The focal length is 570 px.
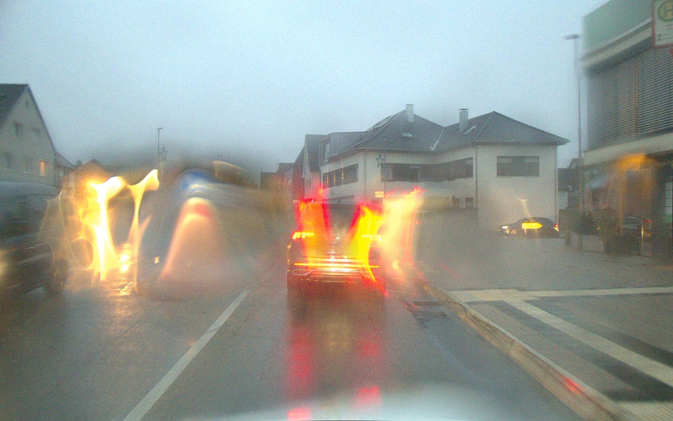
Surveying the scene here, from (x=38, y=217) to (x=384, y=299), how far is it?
5582mm

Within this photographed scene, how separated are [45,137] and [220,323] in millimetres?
55782

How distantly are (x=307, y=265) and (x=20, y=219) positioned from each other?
4.34 meters

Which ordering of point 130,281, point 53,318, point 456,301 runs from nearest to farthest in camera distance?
point 53,318
point 456,301
point 130,281

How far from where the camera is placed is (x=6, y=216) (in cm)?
812

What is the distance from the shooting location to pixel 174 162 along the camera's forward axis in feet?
35.1

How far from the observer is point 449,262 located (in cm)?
1561

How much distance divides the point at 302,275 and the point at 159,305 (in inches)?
90.9

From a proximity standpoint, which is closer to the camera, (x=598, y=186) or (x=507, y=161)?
(x=598, y=186)

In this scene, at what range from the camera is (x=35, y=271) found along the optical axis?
27.1ft

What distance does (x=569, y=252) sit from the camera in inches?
743

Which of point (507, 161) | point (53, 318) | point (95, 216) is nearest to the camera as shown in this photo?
point (53, 318)

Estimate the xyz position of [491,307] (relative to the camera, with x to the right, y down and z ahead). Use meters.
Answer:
(2.13, 1.36, 8.08)

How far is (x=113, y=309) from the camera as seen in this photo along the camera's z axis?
835 centimetres

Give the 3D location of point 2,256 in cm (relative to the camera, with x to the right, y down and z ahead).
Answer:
(-427, 60, 712)

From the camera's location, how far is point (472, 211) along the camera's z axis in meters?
49.2

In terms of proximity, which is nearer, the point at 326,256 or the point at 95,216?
the point at 326,256

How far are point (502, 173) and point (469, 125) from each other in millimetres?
7308

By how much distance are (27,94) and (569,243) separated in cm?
4993

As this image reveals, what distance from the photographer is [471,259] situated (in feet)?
52.9

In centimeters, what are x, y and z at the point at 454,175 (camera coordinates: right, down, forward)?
(1075, -284, 5428)

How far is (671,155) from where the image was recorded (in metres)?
16.4
